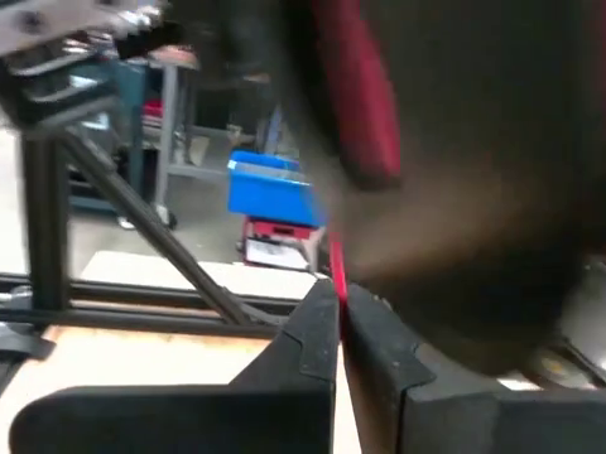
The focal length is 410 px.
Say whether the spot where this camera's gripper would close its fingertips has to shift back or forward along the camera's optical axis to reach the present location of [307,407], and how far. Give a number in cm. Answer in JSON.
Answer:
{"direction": "back", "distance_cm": 7.5}

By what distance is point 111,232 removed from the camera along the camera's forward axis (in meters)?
2.195

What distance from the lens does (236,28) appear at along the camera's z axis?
10.8cm

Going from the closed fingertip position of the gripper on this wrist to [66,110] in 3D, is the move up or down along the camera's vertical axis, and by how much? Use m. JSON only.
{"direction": "up", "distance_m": 0.054}

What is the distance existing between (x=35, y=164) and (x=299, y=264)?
166.8cm

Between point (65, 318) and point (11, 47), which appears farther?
point (65, 318)

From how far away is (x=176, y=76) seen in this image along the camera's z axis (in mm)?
2078

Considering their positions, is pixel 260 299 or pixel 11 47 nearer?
pixel 11 47

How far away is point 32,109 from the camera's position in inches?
4.68

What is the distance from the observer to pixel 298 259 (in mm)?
2063

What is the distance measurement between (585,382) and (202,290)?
1.718ft

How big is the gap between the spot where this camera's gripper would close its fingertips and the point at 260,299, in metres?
0.477

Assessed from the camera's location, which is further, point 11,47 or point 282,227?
point 282,227

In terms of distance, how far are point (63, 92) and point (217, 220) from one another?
2.468 meters

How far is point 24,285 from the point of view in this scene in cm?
49.9

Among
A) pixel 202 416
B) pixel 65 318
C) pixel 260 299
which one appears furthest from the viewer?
pixel 260 299

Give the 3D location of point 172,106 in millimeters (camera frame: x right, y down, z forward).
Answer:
(-687, -633, 2142)

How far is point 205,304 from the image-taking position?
54.1 cm

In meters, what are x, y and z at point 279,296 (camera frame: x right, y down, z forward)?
(-0.034, 0.101, 0.589)

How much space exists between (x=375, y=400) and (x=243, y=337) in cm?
47.1

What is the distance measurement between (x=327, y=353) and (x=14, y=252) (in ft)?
7.321

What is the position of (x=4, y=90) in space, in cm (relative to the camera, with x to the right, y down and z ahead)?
(-8.6, -3.9, 11.6)

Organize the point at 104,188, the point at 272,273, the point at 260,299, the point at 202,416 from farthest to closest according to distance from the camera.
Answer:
1. the point at 272,273
2. the point at 260,299
3. the point at 104,188
4. the point at 202,416

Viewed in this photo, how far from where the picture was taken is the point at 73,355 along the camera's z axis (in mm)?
440

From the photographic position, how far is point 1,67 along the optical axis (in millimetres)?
114

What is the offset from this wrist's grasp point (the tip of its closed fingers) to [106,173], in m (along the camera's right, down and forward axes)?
(-0.213, -0.075, 0.311)

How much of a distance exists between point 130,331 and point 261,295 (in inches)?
7.67
